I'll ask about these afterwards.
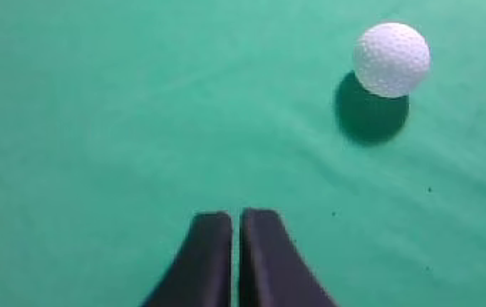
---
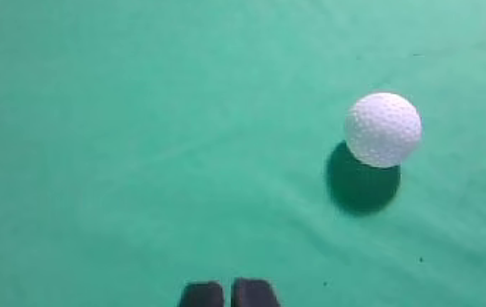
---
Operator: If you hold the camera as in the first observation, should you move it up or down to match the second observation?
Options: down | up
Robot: up
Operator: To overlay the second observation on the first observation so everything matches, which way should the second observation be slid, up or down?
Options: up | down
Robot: up
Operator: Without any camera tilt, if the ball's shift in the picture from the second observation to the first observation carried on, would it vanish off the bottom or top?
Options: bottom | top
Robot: top
